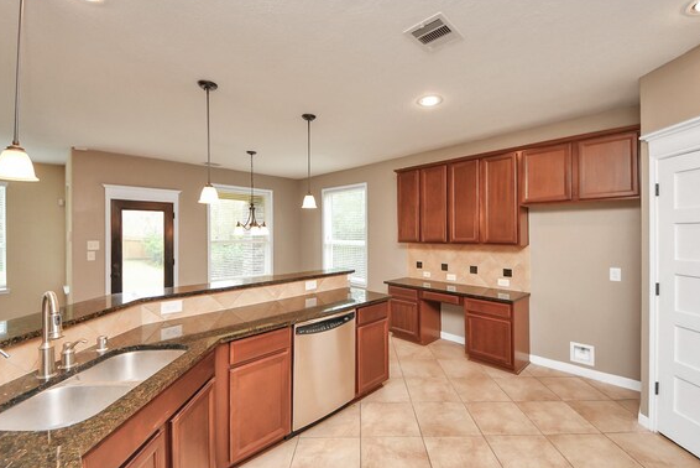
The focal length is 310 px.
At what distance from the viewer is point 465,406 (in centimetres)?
277

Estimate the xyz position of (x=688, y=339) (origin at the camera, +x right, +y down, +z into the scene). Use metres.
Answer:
(2.35, 0.73, 2.09)

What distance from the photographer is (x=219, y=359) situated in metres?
1.97

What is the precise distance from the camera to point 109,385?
152 cm

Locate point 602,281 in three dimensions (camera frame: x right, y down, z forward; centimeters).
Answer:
(258, 48, 308)

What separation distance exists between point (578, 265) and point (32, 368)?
4.26 metres

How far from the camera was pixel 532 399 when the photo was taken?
284 cm

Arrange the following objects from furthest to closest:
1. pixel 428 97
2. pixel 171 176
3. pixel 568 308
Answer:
1. pixel 171 176
2. pixel 568 308
3. pixel 428 97

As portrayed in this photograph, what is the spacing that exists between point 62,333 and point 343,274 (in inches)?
93.4

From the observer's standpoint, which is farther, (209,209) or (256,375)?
(209,209)

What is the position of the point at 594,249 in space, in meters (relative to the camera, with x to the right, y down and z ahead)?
(2.53, 0.16, 3.13)

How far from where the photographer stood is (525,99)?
2724mm

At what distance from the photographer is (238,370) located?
2.04 m

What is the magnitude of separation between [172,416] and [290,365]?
3.01 ft

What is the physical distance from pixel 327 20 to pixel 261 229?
2978 mm

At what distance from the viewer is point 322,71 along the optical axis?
2.25 meters

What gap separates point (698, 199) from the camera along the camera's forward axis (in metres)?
2.00

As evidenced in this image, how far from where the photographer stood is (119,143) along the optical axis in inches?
164

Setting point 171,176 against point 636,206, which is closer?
point 636,206

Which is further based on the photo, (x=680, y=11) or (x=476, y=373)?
(x=476, y=373)

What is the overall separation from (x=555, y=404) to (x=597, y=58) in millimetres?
2818

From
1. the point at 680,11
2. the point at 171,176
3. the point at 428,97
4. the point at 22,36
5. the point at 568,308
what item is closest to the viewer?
the point at 680,11

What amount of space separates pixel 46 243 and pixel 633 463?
786 cm
